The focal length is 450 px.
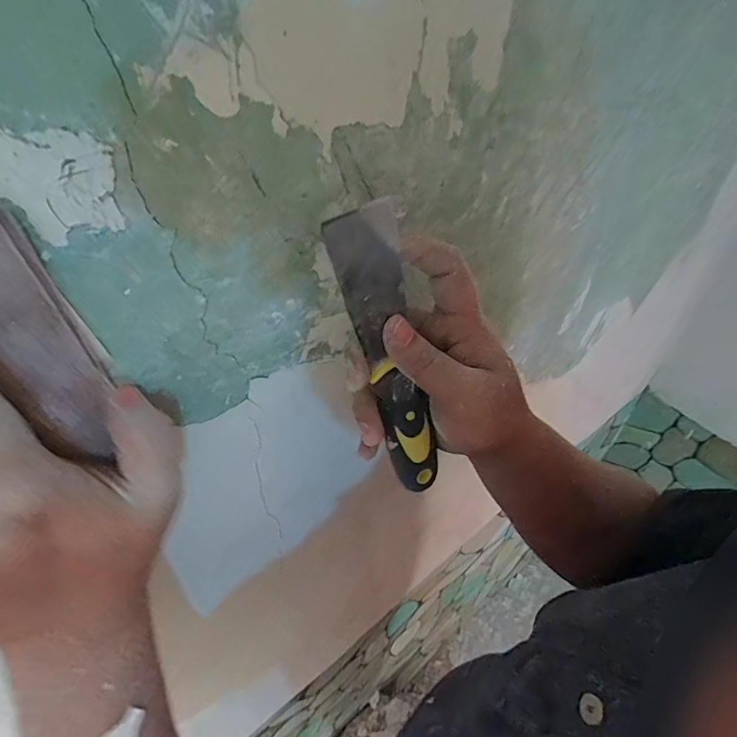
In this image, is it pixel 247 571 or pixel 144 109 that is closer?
pixel 144 109

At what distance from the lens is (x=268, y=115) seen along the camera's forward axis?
182 millimetres

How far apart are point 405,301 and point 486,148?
113 mm

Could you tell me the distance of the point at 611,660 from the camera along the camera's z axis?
21.8cm

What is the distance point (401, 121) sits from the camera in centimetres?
22.4

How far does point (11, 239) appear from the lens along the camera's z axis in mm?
146

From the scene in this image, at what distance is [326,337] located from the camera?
284mm

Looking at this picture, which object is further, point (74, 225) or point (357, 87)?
point (357, 87)

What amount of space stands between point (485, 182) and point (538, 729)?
0.986 ft

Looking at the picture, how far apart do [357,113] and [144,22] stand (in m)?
0.092

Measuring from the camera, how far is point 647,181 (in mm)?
574

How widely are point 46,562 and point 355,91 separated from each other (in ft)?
0.773

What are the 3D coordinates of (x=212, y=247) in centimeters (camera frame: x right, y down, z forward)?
(-7.0, -5.4, 20.1)

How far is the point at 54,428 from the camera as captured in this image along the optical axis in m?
0.189

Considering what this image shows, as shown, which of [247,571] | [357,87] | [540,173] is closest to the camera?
[357,87]

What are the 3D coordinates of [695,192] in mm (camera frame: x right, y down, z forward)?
(435, -235, 617)

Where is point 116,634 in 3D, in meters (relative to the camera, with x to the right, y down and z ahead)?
(-0.117, 0.123, 0.205)

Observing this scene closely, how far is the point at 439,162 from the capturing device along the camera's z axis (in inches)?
10.26

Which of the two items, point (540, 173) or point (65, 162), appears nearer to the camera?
point (65, 162)

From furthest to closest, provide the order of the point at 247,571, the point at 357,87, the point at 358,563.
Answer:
the point at 358,563, the point at 247,571, the point at 357,87

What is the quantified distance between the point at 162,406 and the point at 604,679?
250 millimetres

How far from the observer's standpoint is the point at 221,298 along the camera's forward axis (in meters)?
0.220

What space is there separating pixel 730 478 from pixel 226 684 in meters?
1.246
